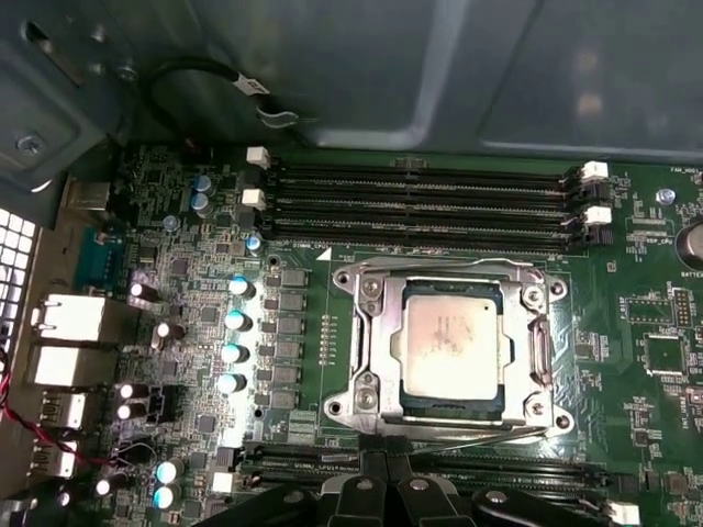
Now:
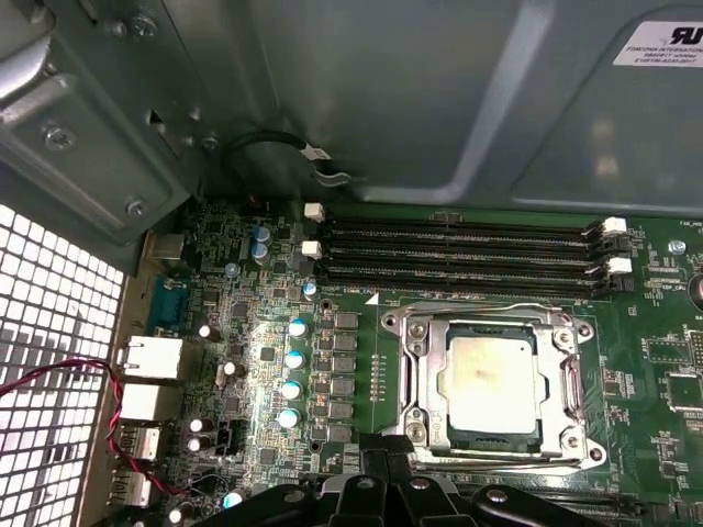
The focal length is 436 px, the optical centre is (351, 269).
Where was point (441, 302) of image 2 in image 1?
[399, 257]
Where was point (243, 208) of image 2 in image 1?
[184, 154]
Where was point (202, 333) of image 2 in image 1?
[134, 291]
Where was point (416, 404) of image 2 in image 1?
[368, 368]
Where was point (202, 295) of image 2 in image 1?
[139, 251]
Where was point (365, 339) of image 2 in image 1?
[316, 298]
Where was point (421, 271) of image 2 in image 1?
[379, 224]
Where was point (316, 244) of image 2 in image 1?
[259, 192]
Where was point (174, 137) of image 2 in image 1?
[66, 59]
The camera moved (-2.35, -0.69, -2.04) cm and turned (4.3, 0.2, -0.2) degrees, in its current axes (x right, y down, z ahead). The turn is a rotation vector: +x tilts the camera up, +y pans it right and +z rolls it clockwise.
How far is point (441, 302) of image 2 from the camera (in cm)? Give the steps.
Same point in image 1: (399, 257)
Lens distortion: small
With the camera's turn undone = (399, 257) rotated by (-4.3, -0.2, 0.2) degrees = (397, 290)
Parallax in x = 397 − 441 = -44 px
Pixels from centre = 397 − 351 = 46 px
Depth = (focal length × move right − pixels from centre × move ahead) ÷ parallax = (436 × (-2.35) − 46 × (-2.04)) ÷ (-44) = (-1024.6 − (-93.84)) ÷ (-44) = -930.76 ÷ (-44) = 21.2 cm
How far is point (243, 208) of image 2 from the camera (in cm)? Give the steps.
Same point in image 1: (184, 154)
Lens distortion: small
With the camera's turn undone = (184, 154) rotated by (-4.3, -0.2, 0.2) degrees = (185, 188)
Parallax in x = 185 − 243 = -58 px
Pixels from centre = 185 − 351 = -166 px
Depth = (focal length × move right − pixels from centre × move ahead) ÷ parallax = (436 × (-2.35) − (-166) × (-2.04)) ÷ (-58) = (-1024.6 − 338.64) ÷ (-58) = -1363.24 ÷ (-58) = 23.5 cm
